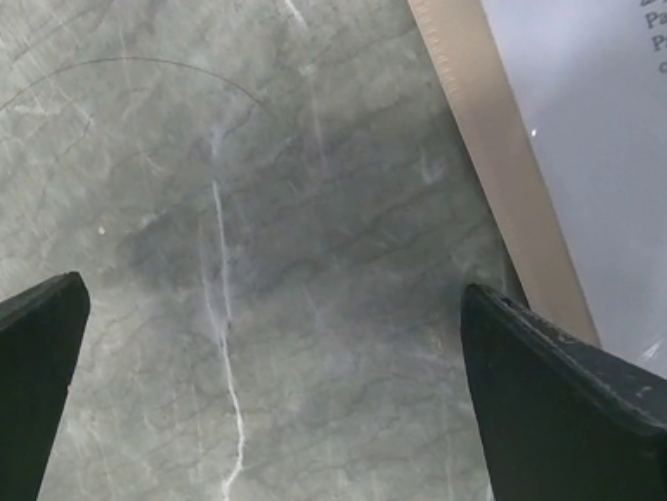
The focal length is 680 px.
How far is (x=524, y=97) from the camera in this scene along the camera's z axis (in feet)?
0.434

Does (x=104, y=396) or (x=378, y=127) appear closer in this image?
(x=378, y=127)

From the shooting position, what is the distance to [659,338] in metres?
0.149

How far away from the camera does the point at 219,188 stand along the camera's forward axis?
15.5cm

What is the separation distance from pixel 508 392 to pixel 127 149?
98 mm

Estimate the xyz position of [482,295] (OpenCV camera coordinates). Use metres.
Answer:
(0.030, 0.009, 0.139)

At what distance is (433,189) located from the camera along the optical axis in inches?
5.71

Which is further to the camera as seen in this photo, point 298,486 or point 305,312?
point 298,486

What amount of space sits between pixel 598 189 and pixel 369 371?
6.8 centimetres

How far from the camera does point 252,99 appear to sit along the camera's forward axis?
0.473 feet

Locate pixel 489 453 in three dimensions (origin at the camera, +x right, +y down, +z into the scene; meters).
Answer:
(0.030, 0.039, 0.133)

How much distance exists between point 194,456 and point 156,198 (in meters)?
0.079

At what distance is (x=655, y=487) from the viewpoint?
7.2 cm

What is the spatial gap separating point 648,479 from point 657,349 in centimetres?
8.5

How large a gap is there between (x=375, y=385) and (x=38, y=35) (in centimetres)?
11.4

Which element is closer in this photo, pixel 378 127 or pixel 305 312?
pixel 378 127

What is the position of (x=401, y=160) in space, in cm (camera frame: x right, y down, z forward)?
(1.4, -1.9, 14.4)

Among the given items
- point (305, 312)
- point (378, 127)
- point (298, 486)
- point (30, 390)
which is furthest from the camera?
point (298, 486)

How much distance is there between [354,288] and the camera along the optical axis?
6.28 inches

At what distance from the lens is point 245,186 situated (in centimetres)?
15.3

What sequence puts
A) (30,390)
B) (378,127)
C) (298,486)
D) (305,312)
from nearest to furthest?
(30,390) < (378,127) < (305,312) < (298,486)

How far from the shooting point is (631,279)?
14.5 centimetres

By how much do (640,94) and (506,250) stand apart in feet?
0.133
